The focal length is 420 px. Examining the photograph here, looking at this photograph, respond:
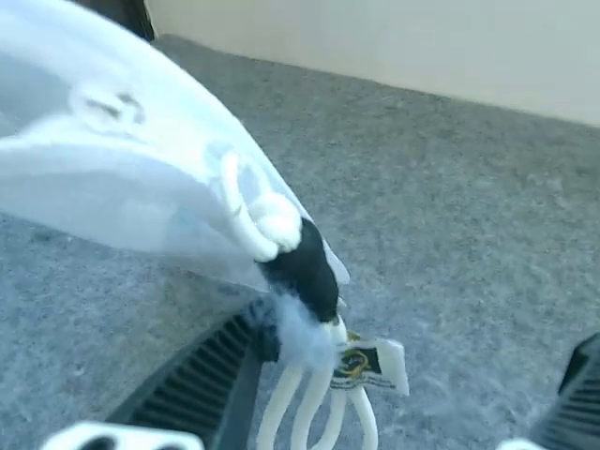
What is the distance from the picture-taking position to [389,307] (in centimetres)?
26.0

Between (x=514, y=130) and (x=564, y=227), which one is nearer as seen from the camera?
(x=564, y=227)

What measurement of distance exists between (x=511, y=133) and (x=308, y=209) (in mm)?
201

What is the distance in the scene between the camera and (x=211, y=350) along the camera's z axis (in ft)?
0.32

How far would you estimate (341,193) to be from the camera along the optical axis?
0.35 m

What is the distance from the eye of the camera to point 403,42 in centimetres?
43.6

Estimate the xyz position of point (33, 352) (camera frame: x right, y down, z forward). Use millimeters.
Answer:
(-174, 79, 264)

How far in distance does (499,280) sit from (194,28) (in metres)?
0.55

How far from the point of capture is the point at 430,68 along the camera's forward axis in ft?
1.43

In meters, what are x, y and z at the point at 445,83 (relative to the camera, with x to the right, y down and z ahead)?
(0.138, -0.146, 0.438)

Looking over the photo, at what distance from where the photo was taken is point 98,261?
1.048ft

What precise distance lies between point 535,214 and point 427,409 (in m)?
0.17

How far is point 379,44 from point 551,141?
20.1 cm

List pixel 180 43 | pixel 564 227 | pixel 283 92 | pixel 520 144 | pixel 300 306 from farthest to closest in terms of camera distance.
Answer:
pixel 180 43 → pixel 283 92 → pixel 520 144 → pixel 564 227 → pixel 300 306

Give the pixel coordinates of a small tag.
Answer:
[370, 366]

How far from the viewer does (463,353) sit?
233 mm

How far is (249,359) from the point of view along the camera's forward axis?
10.5 centimetres

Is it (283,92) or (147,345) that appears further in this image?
(283,92)
